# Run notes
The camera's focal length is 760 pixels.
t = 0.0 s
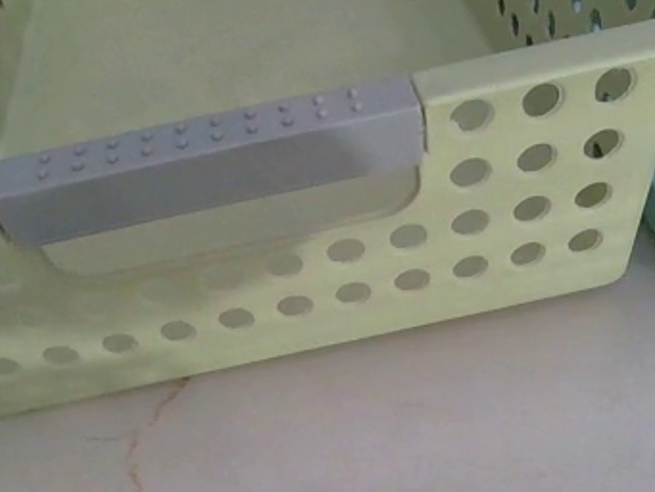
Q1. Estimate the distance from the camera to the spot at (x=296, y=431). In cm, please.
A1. About 18.6 cm

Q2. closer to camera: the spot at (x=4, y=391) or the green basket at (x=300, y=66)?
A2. The spot at (x=4, y=391)

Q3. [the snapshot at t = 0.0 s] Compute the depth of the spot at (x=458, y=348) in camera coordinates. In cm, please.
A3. About 19.8 cm

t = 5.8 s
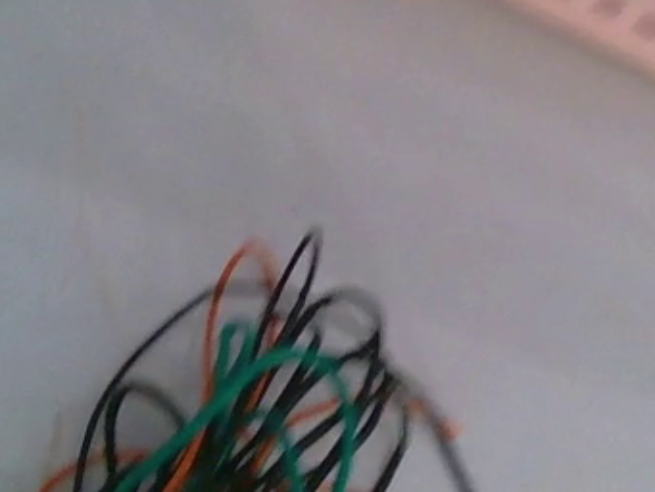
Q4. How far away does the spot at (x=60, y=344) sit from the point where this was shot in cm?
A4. About 19.0 cm

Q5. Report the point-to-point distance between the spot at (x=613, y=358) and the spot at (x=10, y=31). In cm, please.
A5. About 19.7 cm

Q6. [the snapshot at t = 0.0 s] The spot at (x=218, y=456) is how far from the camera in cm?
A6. About 18.4 cm

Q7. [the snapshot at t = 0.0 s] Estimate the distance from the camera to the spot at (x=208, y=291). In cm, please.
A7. About 17.4 cm

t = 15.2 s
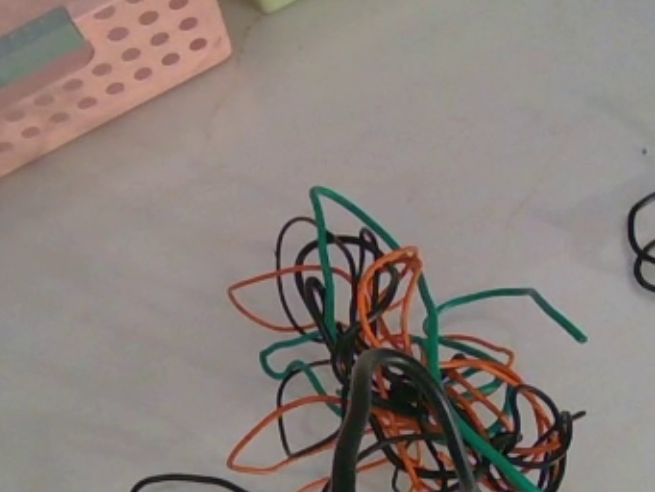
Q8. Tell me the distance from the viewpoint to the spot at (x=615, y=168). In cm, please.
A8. About 33.3 cm

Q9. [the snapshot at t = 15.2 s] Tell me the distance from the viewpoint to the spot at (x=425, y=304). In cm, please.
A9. About 31.0 cm

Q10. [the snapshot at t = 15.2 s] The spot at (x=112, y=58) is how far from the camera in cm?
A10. About 33.8 cm

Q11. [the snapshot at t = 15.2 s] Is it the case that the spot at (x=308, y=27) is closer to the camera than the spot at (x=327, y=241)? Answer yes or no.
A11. No

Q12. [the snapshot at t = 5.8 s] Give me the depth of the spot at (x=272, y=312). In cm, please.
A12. About 20.1 cm

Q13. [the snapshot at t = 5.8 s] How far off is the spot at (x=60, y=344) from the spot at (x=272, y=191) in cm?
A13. About 7.0 cm

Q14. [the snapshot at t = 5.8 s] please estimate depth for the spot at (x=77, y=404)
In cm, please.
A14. About 18.7 cm

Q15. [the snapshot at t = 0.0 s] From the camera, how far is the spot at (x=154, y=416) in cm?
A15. About 19.5 cm

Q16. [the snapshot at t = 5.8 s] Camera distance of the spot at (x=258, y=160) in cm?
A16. About 21.5 cm

